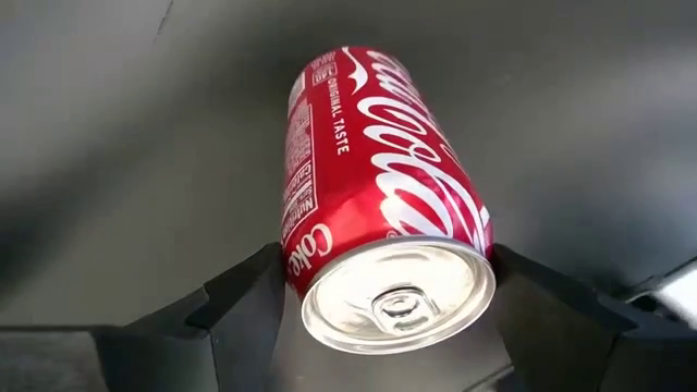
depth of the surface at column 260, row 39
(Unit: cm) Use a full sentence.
The camera is separated from the surface at column 260, row 39 by 18.3cm.

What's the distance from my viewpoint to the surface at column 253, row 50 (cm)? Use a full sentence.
Seen from the camera, the surface at column 253, row 50 lies at a depth of 18.4cm.

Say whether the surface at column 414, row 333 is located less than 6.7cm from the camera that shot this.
no

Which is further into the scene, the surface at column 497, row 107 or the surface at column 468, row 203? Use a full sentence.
Comparing how far the surface at column 497, row 107 and the surface at column 468, row 203 are from the camera, the farther is the surface at column 497, row 107.

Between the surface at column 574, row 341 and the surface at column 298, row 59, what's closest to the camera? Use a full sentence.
Of the surface at column 574, row 341 and the surface at column 298, row 59, the camera is closer to the surface at column 574, row 341.

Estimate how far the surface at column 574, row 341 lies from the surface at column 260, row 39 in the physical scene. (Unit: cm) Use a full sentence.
Between the surface at column 260, row 39 and the surface at column 574, row 341, the distance is 18.4cm.

